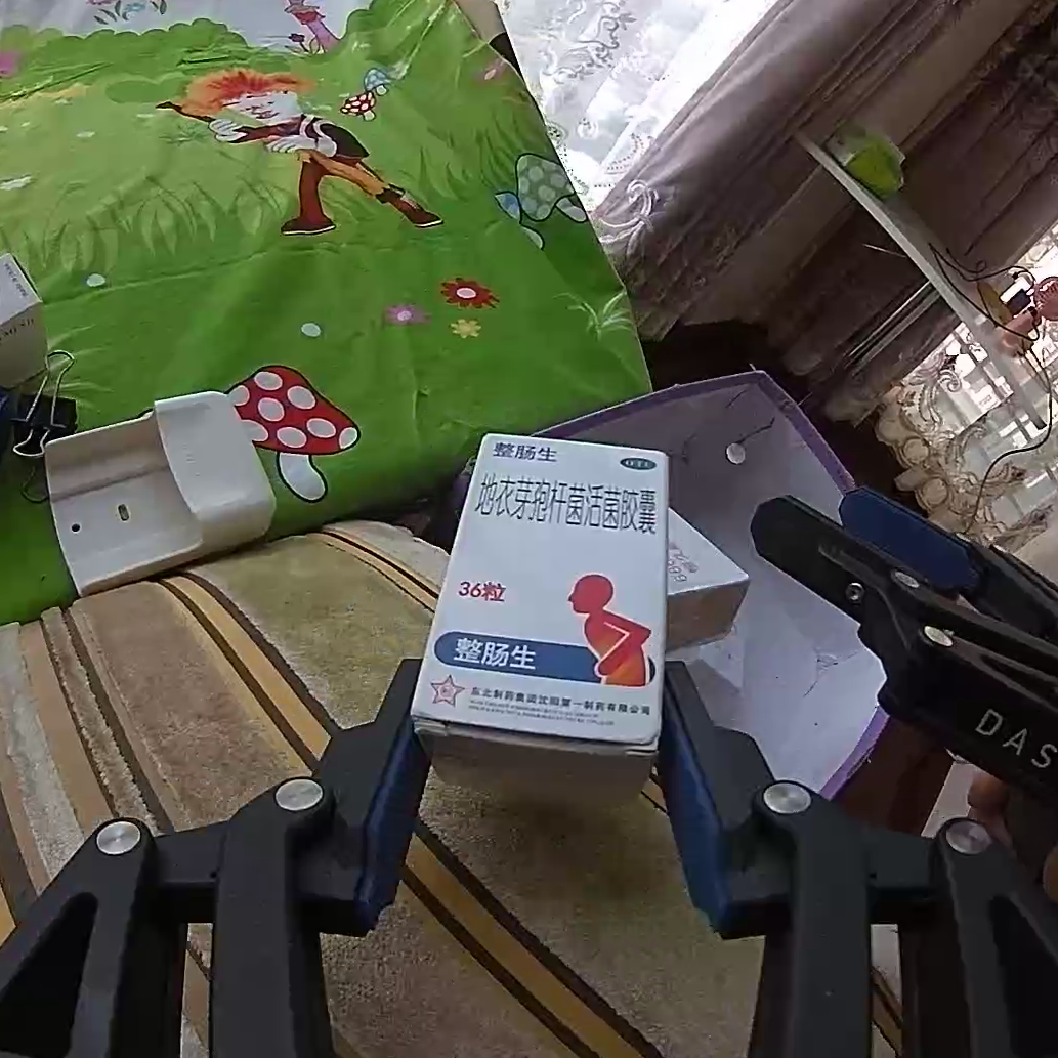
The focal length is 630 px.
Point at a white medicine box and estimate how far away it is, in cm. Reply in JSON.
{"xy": [542, 673], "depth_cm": 10.1}
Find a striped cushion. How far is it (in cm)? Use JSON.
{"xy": [542, 978], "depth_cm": 9.8}
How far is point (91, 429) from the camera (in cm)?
21.2
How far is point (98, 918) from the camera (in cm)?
4.7
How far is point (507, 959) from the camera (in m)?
0.099
